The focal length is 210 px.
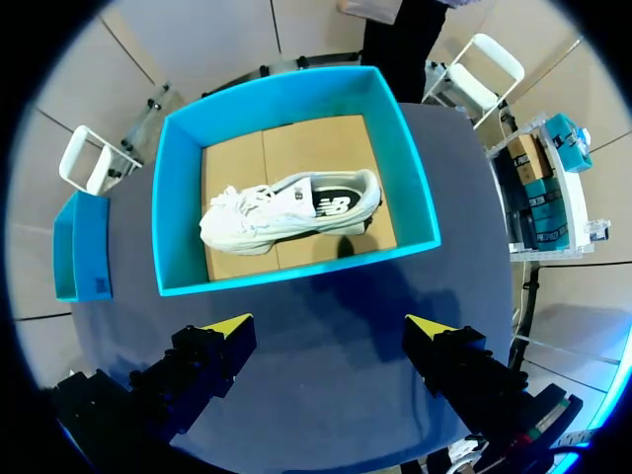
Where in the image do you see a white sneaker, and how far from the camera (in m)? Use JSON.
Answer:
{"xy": [286, 208], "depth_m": 0.251}

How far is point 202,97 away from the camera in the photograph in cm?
110.6

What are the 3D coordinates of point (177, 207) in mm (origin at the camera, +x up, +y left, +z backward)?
(57, 250, -270)

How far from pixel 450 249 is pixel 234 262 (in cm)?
41.4

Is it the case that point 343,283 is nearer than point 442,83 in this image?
Yes

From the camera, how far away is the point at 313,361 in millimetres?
341

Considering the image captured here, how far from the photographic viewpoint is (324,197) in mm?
319

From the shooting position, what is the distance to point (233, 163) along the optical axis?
1.179ft

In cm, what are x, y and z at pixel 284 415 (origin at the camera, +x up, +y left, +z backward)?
(-37.4, 9.8, -32.7)

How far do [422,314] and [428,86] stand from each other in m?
1.870

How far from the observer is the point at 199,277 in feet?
1.032

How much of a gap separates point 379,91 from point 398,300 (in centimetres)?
36.3

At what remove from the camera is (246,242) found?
0.287 m

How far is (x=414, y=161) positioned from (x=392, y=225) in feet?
0.477

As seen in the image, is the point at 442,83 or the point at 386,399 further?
the point at 442,83

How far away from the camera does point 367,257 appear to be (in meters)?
0.219

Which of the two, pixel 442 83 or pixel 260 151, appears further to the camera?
pixel 442 83

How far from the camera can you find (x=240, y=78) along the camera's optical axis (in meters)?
1.216
